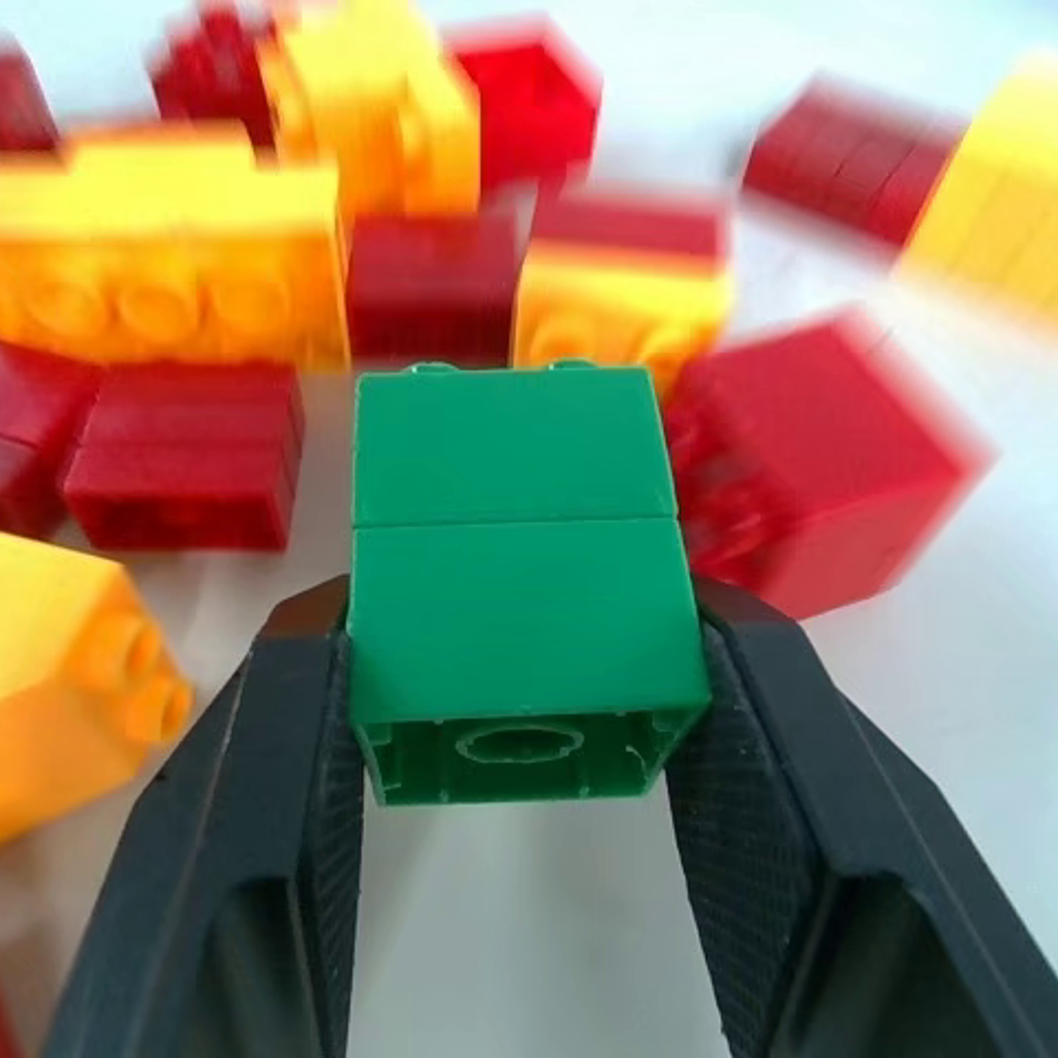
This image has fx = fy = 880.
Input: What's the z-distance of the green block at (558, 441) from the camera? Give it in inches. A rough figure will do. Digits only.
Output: 4
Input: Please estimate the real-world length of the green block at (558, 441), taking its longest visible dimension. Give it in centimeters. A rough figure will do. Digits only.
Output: 3
